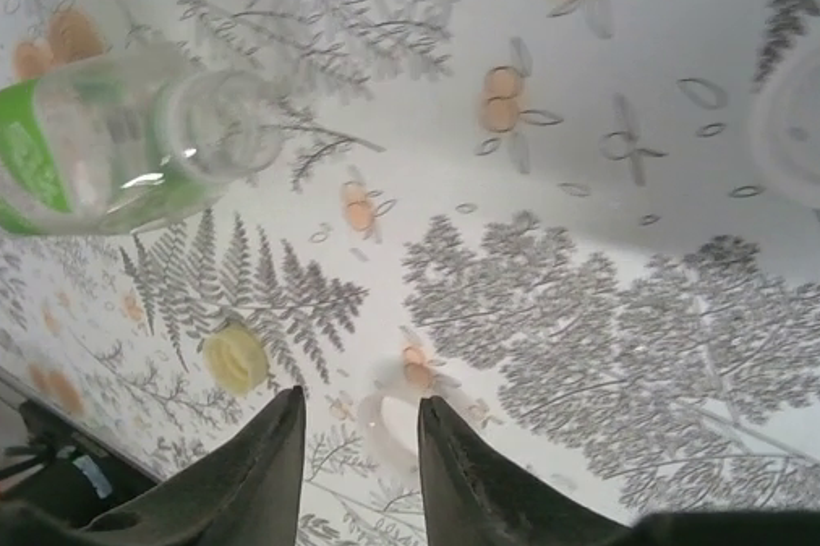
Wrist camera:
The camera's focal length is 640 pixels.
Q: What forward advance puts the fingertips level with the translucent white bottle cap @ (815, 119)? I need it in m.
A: Along where the gripper points, the separation between its tips and the translucent white bottle cap @ (815, 119) is 0.030 m.
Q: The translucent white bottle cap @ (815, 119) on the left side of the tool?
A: nope
